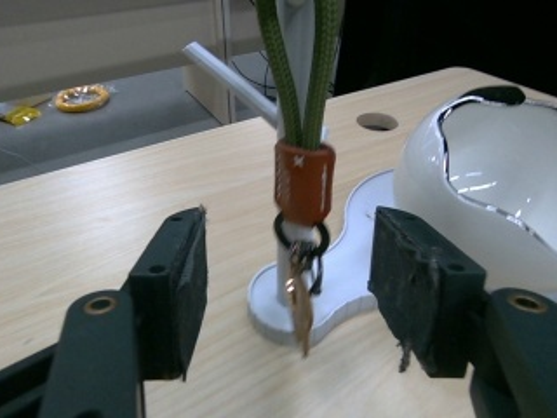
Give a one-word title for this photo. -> Reaching
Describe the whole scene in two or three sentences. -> Two dark gripper fingers are on either side of a green cord with a reddish-orange piece and a small metallic charm, hanging near a white stand on a light wooden table. A shiny white bowl-like object with a wavy silver rim sits to the right. In the background there is a grey surface with a yellow-orange ring on it.
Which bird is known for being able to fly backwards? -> The hummingbird
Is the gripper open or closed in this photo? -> It's open
the orange collar at (305, 182) vs the spot at pixel (56, 154), which is further away -> the spot at pixel (56, 154)
